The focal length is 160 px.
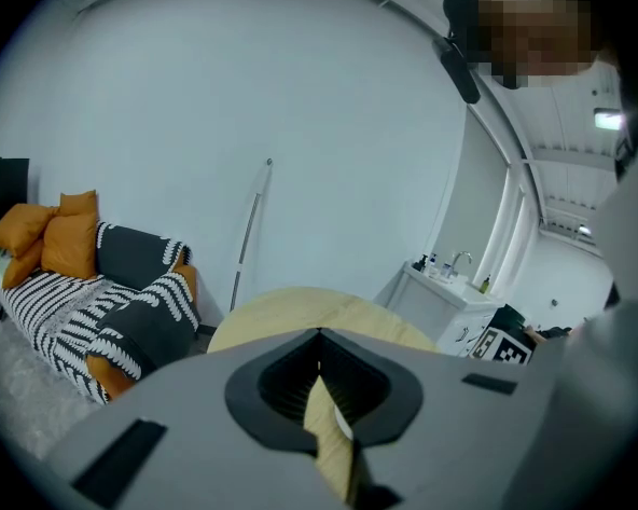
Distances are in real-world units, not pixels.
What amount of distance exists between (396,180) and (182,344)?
134.2 centimetres

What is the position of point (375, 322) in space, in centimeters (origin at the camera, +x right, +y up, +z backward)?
(17.2, -20.9, -46.3)

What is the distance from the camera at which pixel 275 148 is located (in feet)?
2.158

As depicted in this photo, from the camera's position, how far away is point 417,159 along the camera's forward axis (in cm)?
82.9

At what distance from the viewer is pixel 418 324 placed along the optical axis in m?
0.900

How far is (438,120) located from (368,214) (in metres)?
0.887

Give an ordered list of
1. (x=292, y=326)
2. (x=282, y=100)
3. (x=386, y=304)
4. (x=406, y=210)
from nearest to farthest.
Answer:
1. (x=292, y=326)
2. (x=282, y=100)
3. (x=406, y=210)
4. (x=386, y=304)

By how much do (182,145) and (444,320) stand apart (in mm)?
1623

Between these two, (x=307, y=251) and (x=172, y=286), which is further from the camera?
(x=307, y=251)

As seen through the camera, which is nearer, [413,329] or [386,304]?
[413,329]

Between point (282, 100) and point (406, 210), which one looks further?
point (406, 210)

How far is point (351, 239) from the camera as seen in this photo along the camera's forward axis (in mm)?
911

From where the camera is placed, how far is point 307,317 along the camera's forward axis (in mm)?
412

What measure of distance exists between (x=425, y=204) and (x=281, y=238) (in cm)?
95.1

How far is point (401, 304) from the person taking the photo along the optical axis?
3.496 feet

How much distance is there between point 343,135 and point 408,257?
34.85 inches

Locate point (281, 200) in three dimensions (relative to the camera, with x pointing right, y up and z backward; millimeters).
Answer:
(-180, 265, -749)

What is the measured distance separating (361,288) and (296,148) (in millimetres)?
904

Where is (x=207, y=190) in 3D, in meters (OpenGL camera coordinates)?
(-0.527, 0.303, -0.648)

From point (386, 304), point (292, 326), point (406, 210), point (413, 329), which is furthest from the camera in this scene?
point (386, 304)

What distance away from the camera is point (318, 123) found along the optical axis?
656mm

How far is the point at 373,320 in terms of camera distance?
0.472 metres

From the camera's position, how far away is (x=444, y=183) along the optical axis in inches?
36.96
